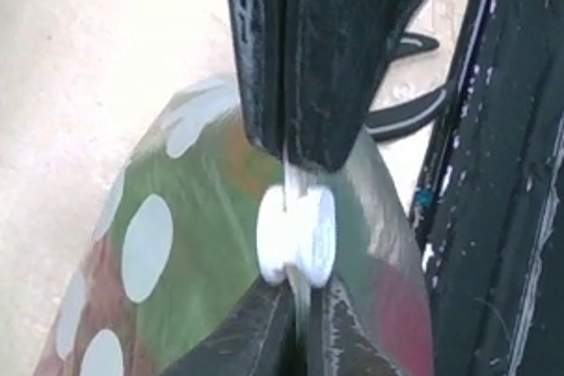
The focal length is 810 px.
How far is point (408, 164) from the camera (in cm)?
44.2
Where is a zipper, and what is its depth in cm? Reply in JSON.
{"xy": [296, 231], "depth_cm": 12.5}
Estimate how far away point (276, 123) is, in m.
0.118
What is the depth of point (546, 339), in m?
0.429
